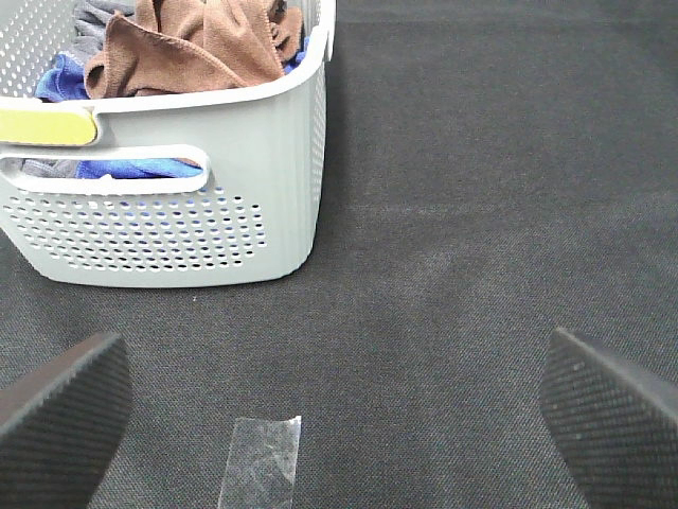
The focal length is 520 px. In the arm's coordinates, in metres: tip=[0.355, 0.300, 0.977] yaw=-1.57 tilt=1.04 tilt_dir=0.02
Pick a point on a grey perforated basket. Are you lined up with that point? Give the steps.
Grey perforated basket: pixel (212, 200)
Spot straight below the gripper: below the picture
Error right in the picture ≈ -0.080 m
Error up in the picture ≈ 0.169 m
Picture right, in the arm's axes = (cos(yaw), sin(yaw)) = (cos(-1.57), sin(-1.57)) = (0.001, -1.000)
Picture up, in the arm's axes = (-sin(yaw), cos(yaw)) = (1.000, 0.001)
Move = error right × picture right + error up × picture up = -0.080 × (0.001, -1.000) + 0.169 × (1.000, 0.001) = (0.169, 0.080) m
Target = tip + move = (0.355, 0.300) + (0.169, 0.080) = (0.524, 0.380) m
Distance to move = √(0.169² + 0.080²) = 0.187 m
Lined up (within 0.02 m)? 0.187 ≥ 0.02, so no
